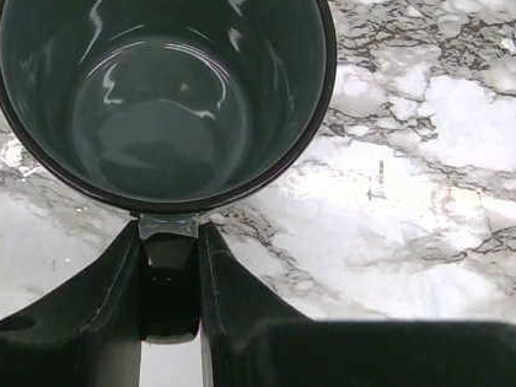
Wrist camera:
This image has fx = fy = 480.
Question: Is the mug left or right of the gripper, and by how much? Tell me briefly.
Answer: Maybe 0.2 inches to the left.

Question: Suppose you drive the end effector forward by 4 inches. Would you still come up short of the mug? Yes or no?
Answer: No.

